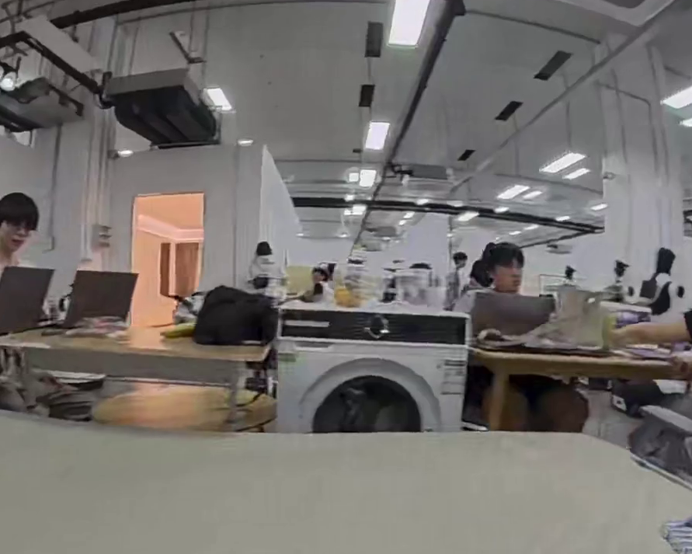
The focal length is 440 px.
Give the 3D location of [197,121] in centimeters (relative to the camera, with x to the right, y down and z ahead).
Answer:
(-191.5, -218.6, 563.0)

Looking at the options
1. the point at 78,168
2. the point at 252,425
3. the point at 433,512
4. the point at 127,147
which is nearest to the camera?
the point at 433,512

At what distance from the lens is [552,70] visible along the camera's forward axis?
6.724m

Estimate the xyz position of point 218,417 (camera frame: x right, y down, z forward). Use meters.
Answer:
(-0.448, 0.491, 1.455)

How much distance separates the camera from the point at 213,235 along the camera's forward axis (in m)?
6.240

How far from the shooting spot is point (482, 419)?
1443 mm

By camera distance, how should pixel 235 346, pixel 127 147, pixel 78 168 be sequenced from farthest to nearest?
1. pixel 127 147
2. pixel 78 168
3. pixel 235 346

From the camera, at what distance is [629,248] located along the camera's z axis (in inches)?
219.43

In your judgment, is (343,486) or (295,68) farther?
(295,68)

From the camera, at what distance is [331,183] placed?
7.952m

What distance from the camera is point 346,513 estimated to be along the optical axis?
0.570 m

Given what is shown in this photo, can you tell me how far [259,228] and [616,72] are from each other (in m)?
6.023

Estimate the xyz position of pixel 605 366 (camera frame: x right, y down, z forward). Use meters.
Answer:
(0.872, 0.249, 1.307)

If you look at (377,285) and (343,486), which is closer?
(343,486)

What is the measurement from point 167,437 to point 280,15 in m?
6.580

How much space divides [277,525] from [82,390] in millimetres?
1763

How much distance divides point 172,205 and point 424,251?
4250 millimetres

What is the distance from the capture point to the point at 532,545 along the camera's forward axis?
0.483 m

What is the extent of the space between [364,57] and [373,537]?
7.473m

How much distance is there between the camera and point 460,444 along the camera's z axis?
37.31 inches

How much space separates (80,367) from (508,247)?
2.030m

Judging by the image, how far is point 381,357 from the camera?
4.329ft

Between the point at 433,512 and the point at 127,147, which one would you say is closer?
the point at 433,512
